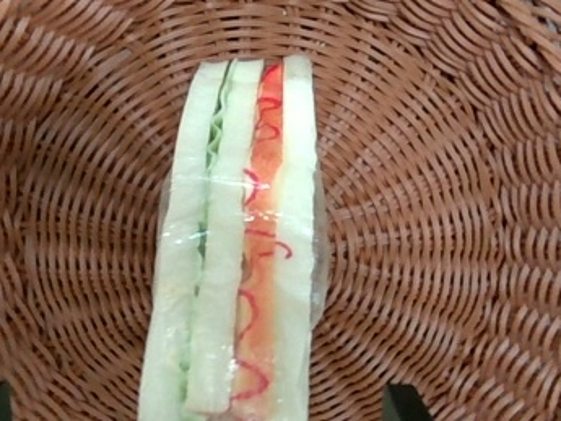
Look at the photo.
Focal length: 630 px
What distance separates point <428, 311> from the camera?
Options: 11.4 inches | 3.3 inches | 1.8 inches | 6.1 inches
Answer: 11.4 inches
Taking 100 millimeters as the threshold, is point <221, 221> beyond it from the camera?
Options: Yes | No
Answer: Yes
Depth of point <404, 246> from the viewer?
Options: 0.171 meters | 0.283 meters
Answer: 0.283 meters
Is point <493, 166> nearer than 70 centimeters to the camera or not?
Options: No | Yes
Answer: Yes
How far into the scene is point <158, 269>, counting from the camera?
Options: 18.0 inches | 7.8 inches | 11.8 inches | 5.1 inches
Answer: 7.8 inches
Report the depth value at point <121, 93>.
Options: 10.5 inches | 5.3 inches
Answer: 10.5 inches
